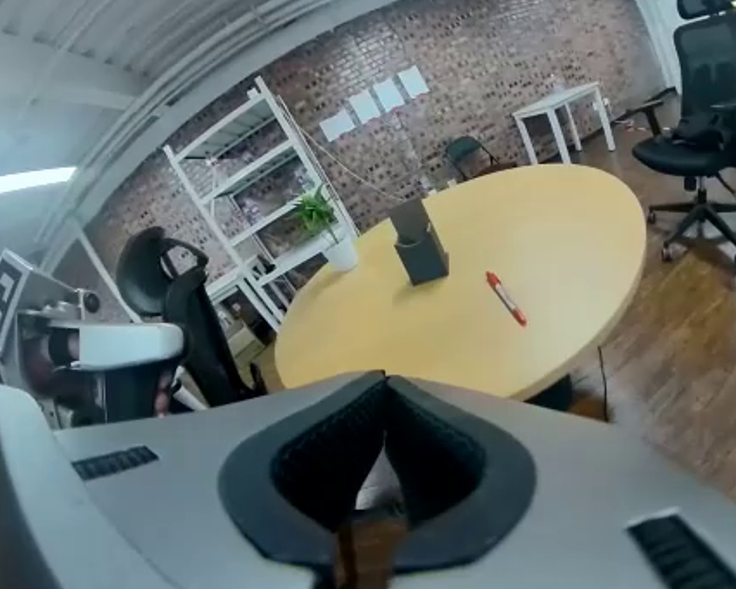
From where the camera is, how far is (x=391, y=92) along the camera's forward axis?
2.00m

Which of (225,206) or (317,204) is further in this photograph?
(225,206)

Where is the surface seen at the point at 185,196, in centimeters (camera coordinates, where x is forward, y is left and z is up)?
(234.8, 195.8, 96.7)

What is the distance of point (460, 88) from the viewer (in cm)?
198.7

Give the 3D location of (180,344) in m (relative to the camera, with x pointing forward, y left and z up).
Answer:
(0.159, 0.126, -0.037)

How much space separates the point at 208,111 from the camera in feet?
6.48

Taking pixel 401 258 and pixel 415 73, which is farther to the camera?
pixel 415 73

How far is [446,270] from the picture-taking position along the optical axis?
1.669 ft

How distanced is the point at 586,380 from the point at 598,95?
276.8cm

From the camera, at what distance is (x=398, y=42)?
69.57 inches

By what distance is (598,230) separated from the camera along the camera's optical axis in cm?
34.0

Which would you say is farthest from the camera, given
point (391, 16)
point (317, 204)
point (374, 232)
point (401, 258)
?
point (391, 16)

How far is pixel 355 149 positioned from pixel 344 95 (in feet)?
1.74

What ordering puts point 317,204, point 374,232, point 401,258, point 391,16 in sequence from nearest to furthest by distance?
1. point 401,258
2. point 317,204
3. point 374,232
4. point 391,16

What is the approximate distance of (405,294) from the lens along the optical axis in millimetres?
547

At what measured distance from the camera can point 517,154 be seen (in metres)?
2.30

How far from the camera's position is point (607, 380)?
72.4 cm

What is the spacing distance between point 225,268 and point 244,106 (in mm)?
1763

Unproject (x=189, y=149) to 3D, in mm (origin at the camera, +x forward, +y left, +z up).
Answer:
(1617, 1417, 1059)

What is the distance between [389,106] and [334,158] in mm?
740

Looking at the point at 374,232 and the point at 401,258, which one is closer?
the point at 401,258

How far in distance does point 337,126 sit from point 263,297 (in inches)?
67.66

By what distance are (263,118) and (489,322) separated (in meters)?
2.54
